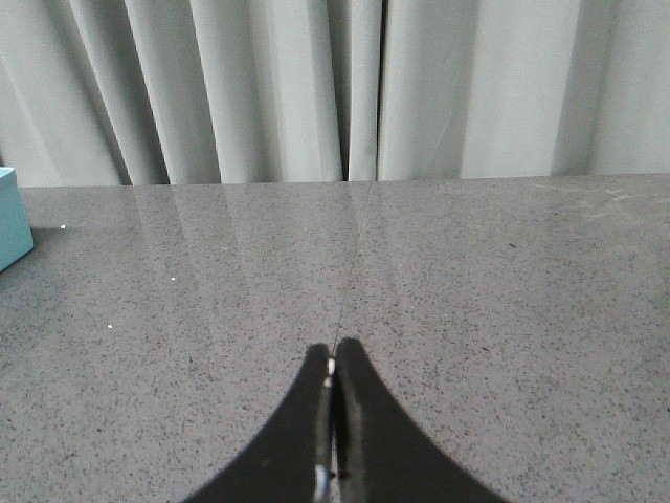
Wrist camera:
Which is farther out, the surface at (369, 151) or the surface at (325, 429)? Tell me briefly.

The surface at (369, 151) is the farther one.

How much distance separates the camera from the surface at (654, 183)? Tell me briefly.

Looks like 0.650 m.

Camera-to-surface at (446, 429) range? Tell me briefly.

0.349 m from the camera.

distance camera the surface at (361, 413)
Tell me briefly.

Close to 0.082 m.

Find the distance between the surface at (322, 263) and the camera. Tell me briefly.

The camera is 0.553 m from the surface at (322, 263).

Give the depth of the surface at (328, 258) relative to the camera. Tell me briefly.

0.563 m from the camera.

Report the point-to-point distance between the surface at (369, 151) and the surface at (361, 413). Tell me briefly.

Around 0.664 m, point to point.

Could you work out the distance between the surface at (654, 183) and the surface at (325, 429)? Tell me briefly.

Around 0.706 m.

